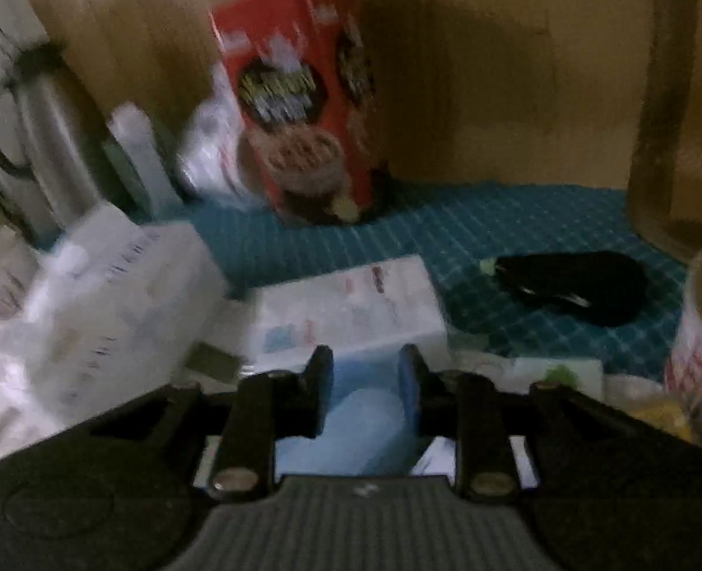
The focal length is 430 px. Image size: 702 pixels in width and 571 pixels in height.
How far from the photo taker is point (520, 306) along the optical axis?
21.2 cm

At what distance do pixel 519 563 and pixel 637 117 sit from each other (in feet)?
1.03

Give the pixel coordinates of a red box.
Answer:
[294,100]

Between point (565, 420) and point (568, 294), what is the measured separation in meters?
0.14

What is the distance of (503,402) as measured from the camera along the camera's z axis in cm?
8.5

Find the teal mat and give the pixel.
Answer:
(491, 222)

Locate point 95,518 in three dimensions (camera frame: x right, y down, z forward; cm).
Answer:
(-3.7, 3.3, 4.7)

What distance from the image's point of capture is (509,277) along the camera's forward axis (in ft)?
0.71

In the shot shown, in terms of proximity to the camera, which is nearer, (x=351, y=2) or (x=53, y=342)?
(x=53, y=342)

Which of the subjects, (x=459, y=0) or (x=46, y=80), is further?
(x=46, y=80)

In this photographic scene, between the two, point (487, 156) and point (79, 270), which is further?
point (487, 156)

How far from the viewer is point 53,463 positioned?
5.6 centimetres

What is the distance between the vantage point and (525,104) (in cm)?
27.2

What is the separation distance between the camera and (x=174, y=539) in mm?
46

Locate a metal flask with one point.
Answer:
[44, 142]

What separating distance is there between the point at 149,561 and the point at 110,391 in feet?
0.63

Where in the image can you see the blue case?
(357, 431)

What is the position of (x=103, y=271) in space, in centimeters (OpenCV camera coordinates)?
(-14.0, -0.6, 21.4)

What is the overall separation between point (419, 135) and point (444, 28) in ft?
0.28

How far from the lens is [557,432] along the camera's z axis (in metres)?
0.07

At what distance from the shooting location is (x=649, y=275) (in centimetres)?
19.8
